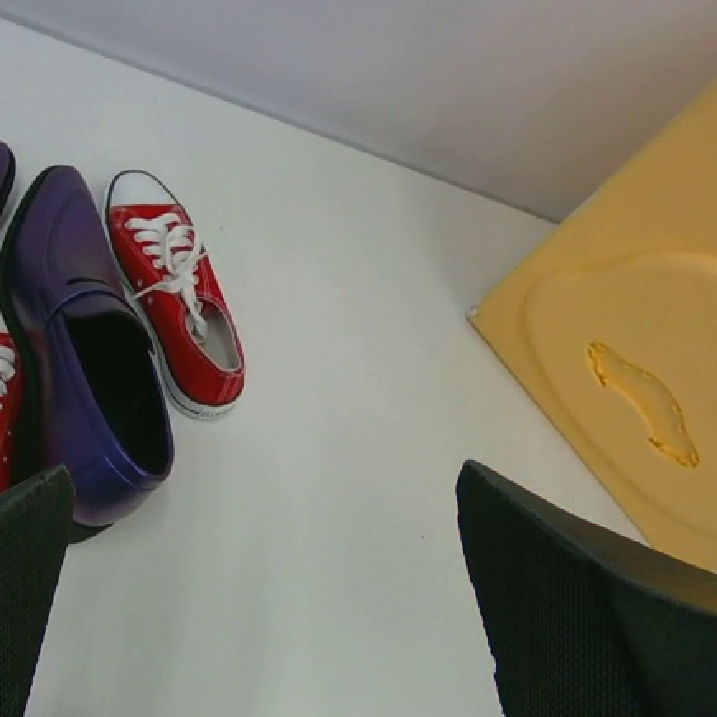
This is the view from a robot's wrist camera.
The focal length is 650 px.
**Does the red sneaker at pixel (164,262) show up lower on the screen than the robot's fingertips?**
no

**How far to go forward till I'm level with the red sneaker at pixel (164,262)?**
around 0.354 m

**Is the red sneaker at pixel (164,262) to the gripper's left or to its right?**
left

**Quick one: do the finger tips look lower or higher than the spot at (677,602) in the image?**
higher

